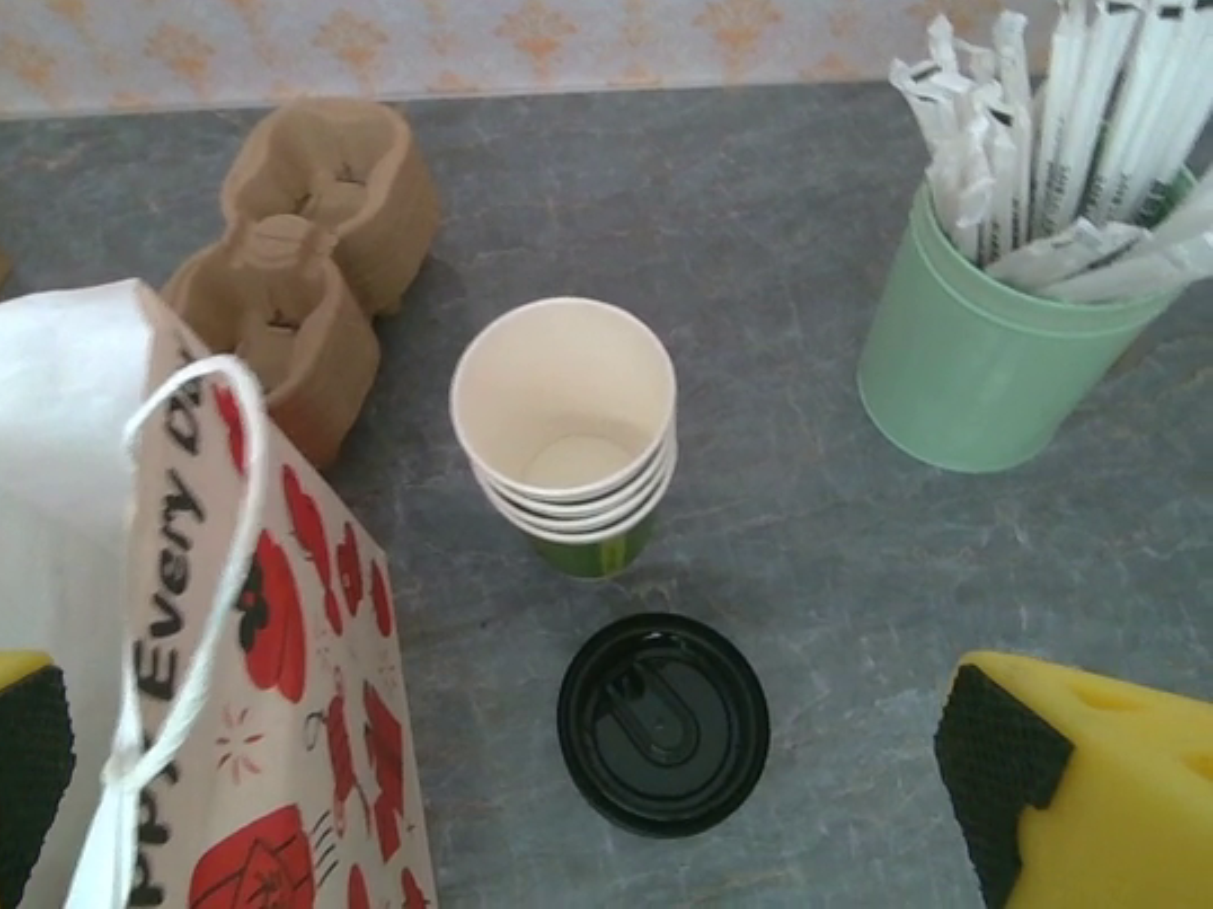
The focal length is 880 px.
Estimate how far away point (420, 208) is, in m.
0.522
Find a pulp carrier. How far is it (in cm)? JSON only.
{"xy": [298, 267], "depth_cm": 47.3}
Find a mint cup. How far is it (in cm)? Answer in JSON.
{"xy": [977, 357], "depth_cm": 38.4}
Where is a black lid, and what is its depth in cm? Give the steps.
Location: (663, 720)
Edge pixels: (663, 614), (663, 837)
Apparent size = 837 − 614 = 223 px
Real size ≈ 9.0 cm
Distance = focal length × real size / apparent size = 880 × 9.0 / 223 = 35.5 cm
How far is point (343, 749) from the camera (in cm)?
33.1
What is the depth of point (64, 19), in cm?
68.2
